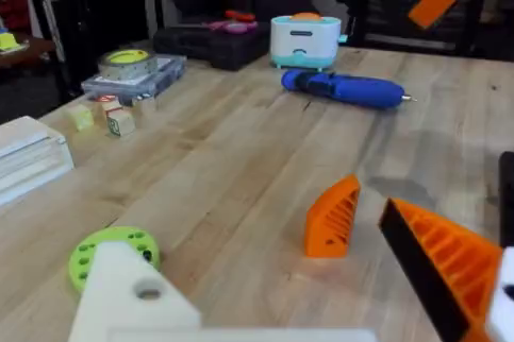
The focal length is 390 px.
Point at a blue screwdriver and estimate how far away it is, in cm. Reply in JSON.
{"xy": [344, 87], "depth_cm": 64.0}
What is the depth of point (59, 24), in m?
2.524
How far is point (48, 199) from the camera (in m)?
0.498
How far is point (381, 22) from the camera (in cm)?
167.0
